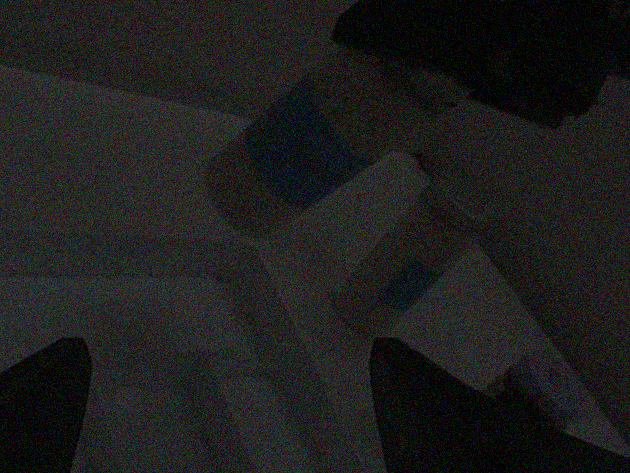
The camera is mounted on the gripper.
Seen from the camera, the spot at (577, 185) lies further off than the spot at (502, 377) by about 0.307 meters.
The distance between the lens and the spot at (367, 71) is 0.297 meters.
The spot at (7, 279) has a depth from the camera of 0.397 meters.
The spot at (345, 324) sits 0.571 meters from the camera.
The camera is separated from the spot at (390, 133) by 0.320 meters.
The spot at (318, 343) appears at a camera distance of 0.531 meters.
